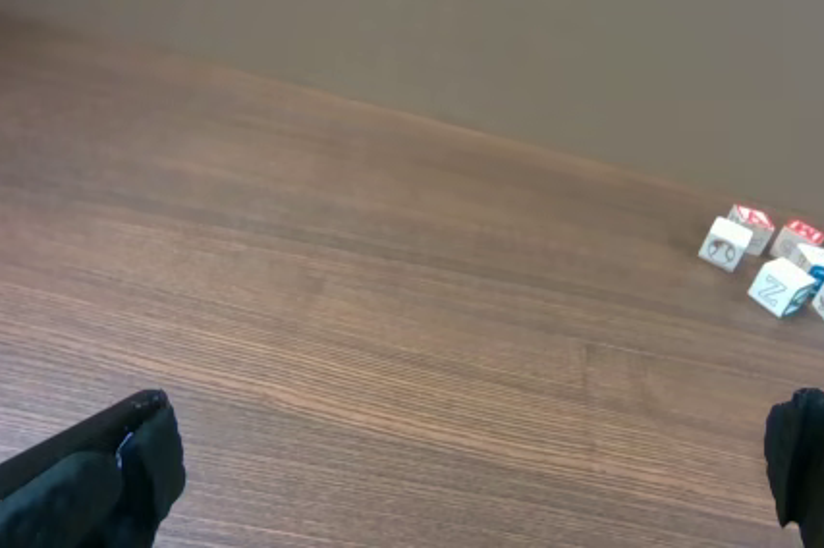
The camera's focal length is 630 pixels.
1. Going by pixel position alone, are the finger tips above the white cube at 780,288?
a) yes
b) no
b
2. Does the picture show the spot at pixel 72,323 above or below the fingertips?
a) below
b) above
b
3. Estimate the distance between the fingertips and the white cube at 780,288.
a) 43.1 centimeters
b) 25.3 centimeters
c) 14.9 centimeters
a
